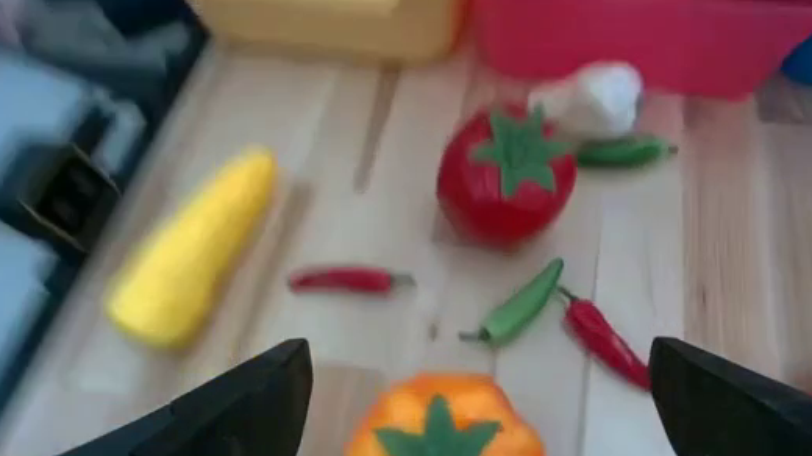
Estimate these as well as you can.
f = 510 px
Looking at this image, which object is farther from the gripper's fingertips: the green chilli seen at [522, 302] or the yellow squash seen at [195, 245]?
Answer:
the yellow squash
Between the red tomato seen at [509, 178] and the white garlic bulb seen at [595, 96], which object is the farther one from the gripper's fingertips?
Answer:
the white garlic bulb
